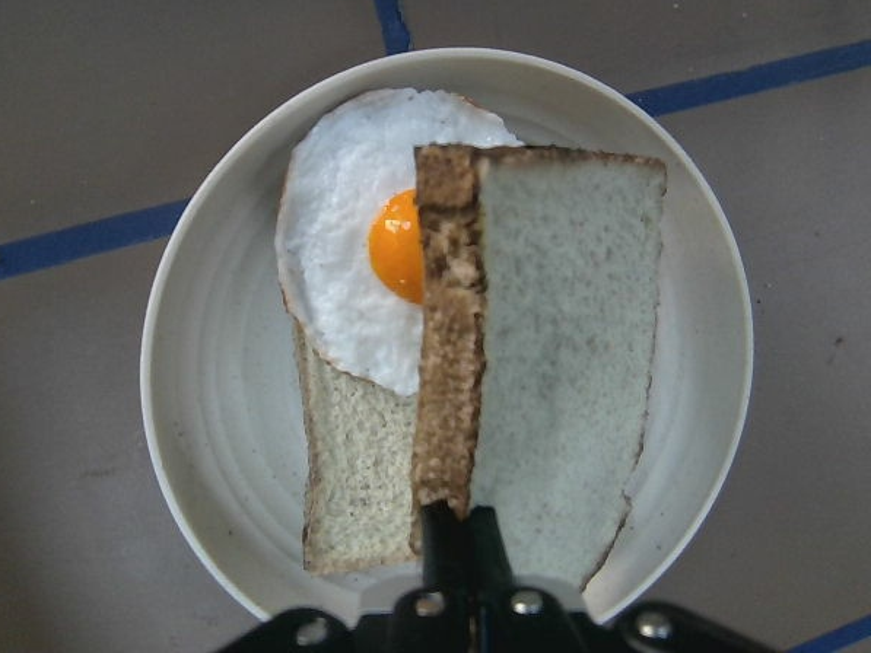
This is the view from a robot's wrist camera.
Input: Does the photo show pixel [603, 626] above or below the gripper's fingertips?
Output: Below.
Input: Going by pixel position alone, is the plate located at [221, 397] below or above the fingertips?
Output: Above.
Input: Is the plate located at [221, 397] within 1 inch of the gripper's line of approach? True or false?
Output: False.
